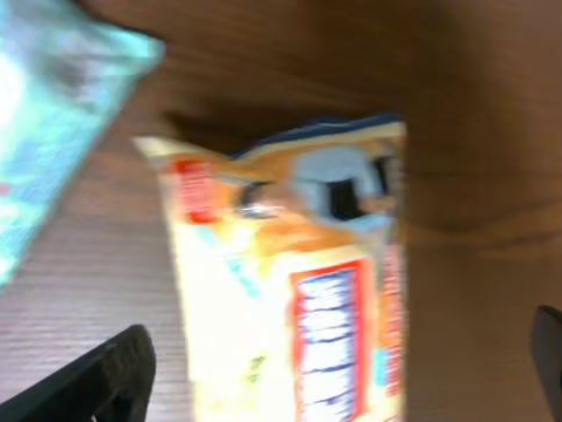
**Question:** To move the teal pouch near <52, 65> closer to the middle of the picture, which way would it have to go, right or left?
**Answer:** right

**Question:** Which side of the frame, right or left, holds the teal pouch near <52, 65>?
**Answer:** left

